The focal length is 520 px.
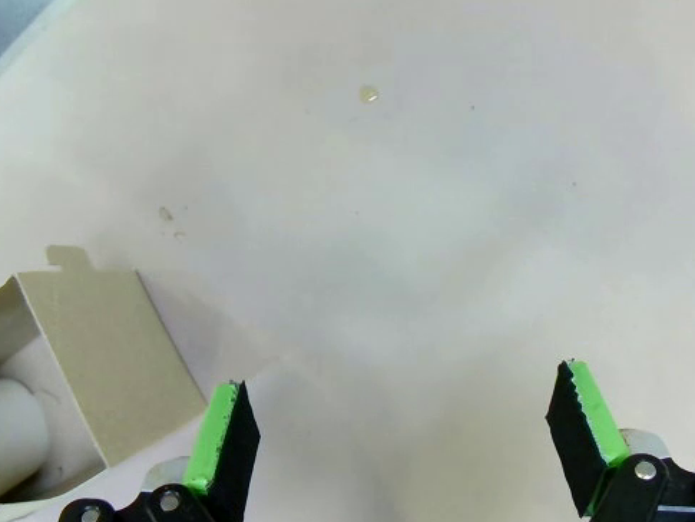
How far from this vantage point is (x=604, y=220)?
0.721ft

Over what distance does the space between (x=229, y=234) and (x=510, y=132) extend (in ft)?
0.469

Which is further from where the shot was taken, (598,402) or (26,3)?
(26,3)

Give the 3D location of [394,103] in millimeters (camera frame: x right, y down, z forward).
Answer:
(22, -75, 239)

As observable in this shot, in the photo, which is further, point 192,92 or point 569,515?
point 192,92

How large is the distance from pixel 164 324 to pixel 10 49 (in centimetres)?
163.2

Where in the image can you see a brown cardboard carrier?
[42,364]

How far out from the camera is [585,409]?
10.8 centimetres

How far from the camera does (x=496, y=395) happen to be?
0.739 ft

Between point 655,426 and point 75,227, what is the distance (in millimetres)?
322

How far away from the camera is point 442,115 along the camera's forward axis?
0.771ft

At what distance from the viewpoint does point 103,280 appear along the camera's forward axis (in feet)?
0.734

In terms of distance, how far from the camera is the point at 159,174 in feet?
0.853

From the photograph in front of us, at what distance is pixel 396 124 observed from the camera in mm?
239

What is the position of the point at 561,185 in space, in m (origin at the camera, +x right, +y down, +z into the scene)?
(0.098, -0.035, 0.224)

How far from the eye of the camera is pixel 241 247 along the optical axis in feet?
0.819

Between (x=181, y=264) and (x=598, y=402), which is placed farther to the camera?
(x=181, y=264)
